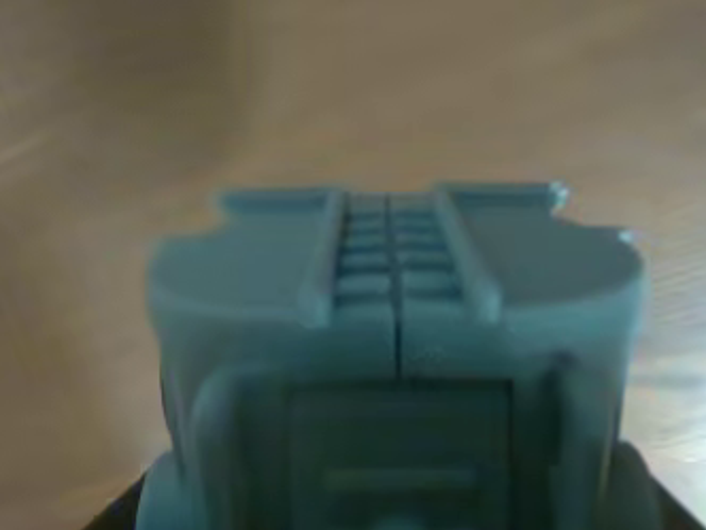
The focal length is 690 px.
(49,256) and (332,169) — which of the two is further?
(49,256)

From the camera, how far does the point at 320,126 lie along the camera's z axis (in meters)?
0.26

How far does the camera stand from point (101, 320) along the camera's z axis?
11.58 inches

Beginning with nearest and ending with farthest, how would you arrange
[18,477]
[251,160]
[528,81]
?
[528,81] < [251,160] < [18,477]

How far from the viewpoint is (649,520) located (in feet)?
0.23

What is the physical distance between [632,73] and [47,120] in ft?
0.74

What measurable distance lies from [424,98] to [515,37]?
0.127 feet

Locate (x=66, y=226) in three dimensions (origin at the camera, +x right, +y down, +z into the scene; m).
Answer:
(-0.118, -0.016, 0.287)

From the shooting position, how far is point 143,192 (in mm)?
277

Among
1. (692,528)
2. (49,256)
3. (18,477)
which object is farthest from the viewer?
(18,477)

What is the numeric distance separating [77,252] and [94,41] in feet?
0.28

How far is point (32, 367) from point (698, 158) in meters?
0.28

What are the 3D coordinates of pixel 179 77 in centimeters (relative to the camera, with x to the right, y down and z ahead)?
(-6.6, -7.2, 26.4)

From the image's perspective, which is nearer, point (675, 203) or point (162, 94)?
point (675, 203)

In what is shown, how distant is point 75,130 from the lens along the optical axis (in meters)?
0.28

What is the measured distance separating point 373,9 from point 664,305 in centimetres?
15.2

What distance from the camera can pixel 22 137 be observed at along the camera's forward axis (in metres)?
0.28

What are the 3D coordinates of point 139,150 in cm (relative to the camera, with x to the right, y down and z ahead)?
(-8.4, -4.6, 27.3)

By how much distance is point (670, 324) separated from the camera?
0.25 m

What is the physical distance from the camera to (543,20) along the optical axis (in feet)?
0.78

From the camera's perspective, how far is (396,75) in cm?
24.9

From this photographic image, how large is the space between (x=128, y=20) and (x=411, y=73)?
111 millimetres

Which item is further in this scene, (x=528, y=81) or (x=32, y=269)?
(x=32, y=269)
